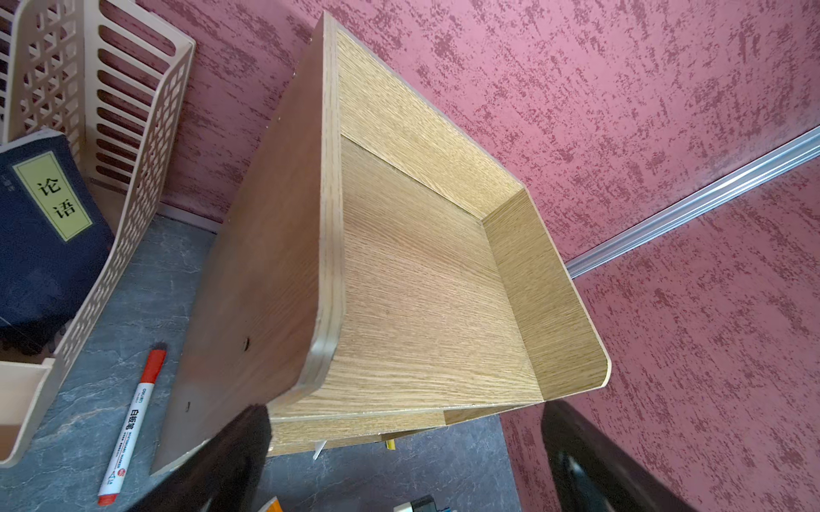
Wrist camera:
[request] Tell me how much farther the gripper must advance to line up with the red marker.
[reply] about 12.4 centimetres
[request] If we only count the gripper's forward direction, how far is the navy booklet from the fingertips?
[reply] about 22.6 centimetres
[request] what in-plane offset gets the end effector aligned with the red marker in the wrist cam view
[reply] left 30.4 centimetres, then down 22.8 centimetres
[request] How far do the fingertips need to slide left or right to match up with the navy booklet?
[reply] left 36.1 centimetres
